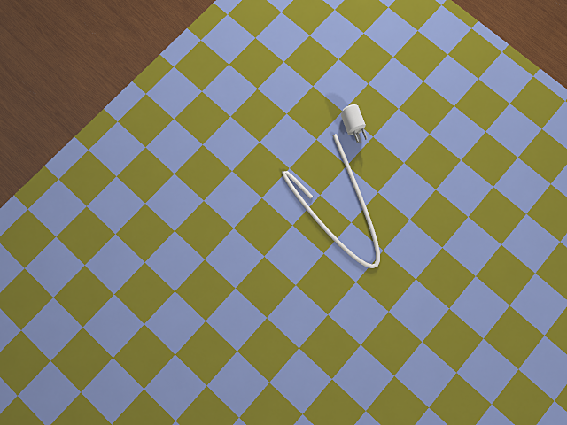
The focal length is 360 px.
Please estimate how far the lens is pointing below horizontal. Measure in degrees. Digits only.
82
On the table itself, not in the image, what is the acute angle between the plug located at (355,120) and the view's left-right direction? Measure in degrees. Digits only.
71
